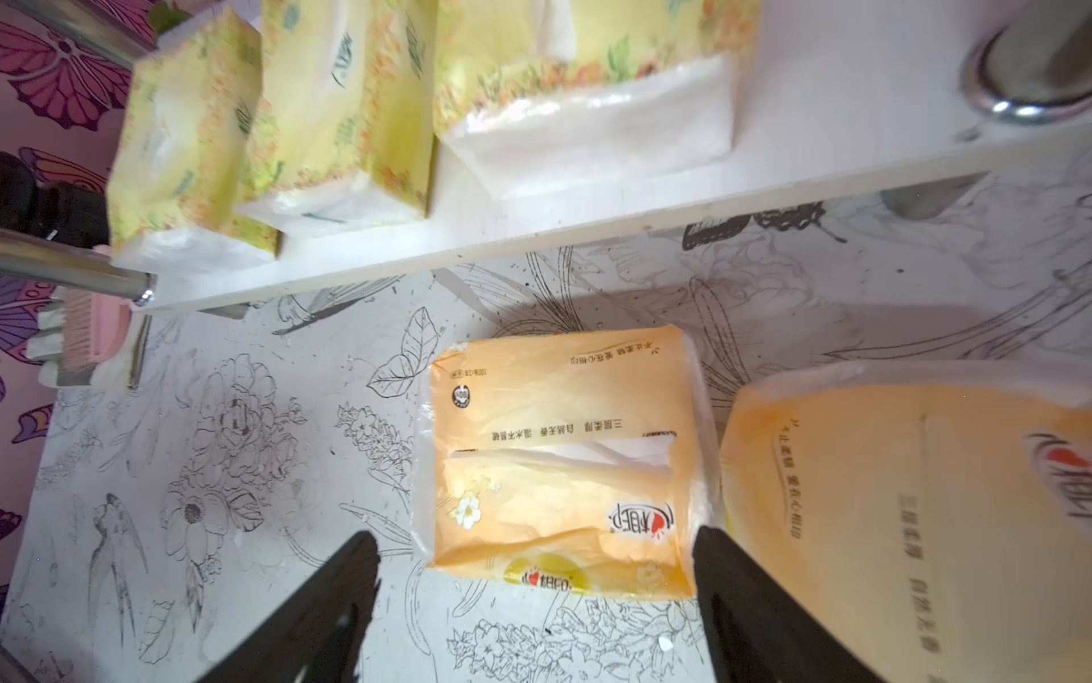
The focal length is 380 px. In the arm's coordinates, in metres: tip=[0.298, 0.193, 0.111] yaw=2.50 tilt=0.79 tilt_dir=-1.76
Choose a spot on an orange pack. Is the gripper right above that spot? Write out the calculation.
Orange pack: pixel (560, 448)
Spot straight below the gripper: (609, 504)
Offset right in the image ≈ -0.021 m
Offset up in the image ≈ 0.020 m
Image right, in the arm's axes = (cos(yaw), sin(yaw)) = (cos(2.50), sin(2.50)) = (-0.801, 0.598)
Image up, in the arm's axes = (-sin(yaw), cos(yaw)) = (-0.598, -0.801)
Move = offset right * image right + offset up * image up = -0.021 * (-0.801, 0.598) + 0.020 * (-0.598, -0.801) = (0.005, -0.029) m
New position = tip + move = (0.298, 0.193) + (0.005, -0.029) = (0.303, 0.164) m
Length of the move = sqrt(0.005^2 + (-0.029)^2) = 0.029 m
Lined up (within 0.02 m)? 0.029 >= 0.02, so no
